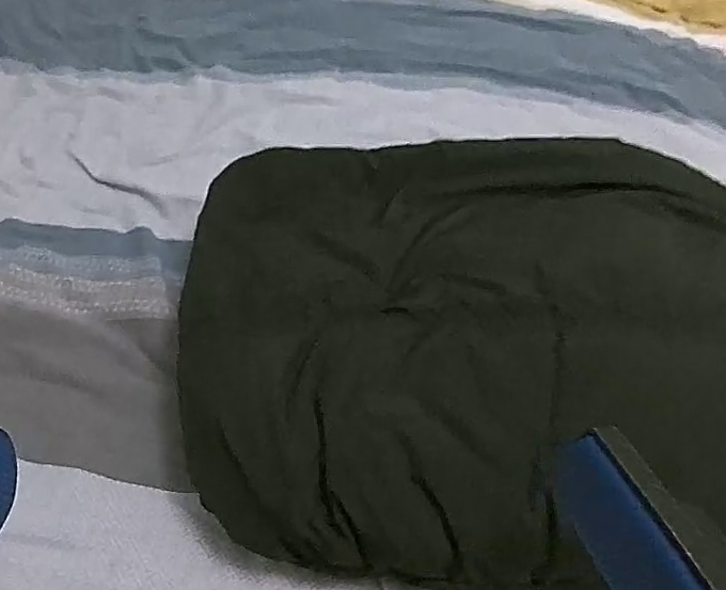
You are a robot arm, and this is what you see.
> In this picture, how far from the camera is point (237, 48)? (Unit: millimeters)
Roughly 841 millimeters.
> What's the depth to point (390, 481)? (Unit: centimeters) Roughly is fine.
33 centimeters or so.
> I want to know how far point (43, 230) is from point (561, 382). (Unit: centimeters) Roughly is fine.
I get 48 centimeters.
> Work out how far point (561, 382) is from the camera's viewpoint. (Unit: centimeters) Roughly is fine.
It's 34 centimeters away.
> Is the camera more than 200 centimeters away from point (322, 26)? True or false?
false
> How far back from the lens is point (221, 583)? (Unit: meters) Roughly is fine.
I'd say 0.38 meters.
